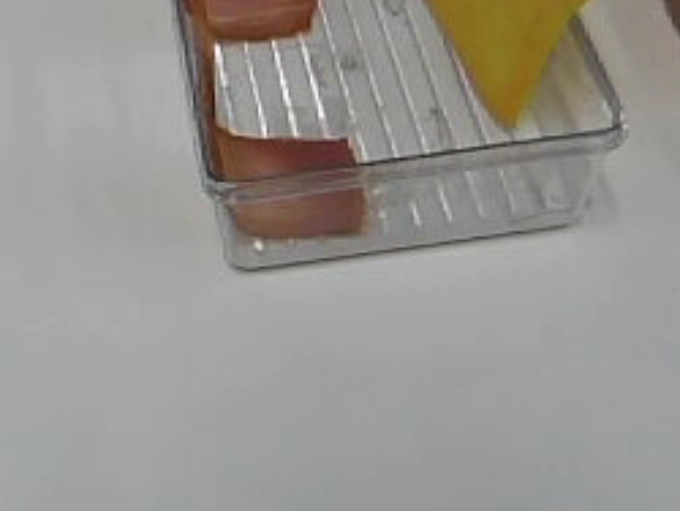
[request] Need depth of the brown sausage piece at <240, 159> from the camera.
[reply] About 472 mm
